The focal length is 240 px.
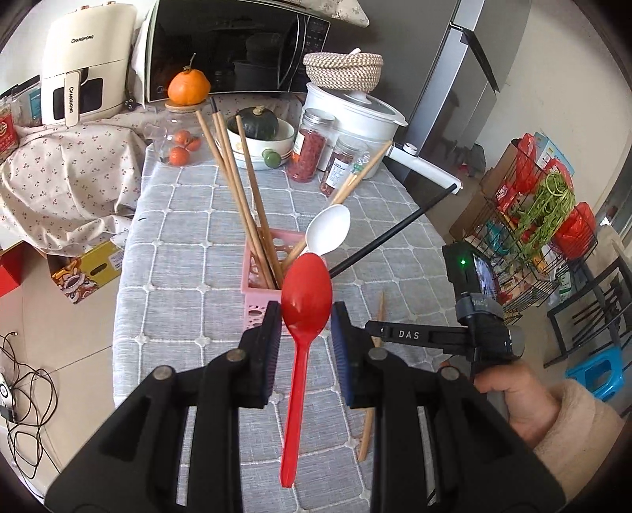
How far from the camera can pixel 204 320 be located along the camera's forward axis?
0.252m

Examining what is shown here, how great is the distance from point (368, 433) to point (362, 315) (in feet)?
0.516

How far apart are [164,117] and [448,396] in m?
0.530

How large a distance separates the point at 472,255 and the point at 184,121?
1.620 feet

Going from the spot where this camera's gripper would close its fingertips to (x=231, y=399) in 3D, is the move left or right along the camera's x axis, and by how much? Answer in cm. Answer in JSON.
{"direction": "left", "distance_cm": 2.1}

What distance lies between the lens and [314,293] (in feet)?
0.405

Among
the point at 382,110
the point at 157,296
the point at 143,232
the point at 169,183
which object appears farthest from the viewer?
the point at 382,110

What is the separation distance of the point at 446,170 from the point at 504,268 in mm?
681

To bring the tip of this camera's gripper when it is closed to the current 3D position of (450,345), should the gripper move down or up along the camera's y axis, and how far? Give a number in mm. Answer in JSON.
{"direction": "down", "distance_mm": 45}

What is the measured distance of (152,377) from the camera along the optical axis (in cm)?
6.0

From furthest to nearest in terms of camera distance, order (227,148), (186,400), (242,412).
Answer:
(242,412) → (227,148) → (186,400)

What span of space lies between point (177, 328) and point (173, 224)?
164mm

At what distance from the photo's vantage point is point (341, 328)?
0.094 meters

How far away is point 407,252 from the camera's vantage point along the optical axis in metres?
0.424

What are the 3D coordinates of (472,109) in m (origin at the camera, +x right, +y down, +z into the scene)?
(0.657, -0.545, 0.670)

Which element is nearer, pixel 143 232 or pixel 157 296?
pixel 157 296

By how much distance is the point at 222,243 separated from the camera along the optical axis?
0.331m

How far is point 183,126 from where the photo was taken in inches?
15.13

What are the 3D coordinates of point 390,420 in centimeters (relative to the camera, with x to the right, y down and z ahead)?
(2.2, 4.5, 4.9)

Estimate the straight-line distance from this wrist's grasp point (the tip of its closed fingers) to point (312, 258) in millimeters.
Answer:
30

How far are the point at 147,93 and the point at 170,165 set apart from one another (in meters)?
0.173

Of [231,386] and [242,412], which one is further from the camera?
[242,412]

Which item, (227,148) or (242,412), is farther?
(242,412)

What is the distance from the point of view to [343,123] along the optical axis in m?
0.421

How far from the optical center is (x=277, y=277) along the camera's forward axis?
0.242 metres

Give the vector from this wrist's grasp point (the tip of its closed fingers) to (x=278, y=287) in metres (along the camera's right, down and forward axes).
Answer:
(-0.027, 0.005, 0.112)

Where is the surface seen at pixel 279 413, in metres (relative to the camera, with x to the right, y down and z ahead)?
(-0.027, 0.167, 0.204)
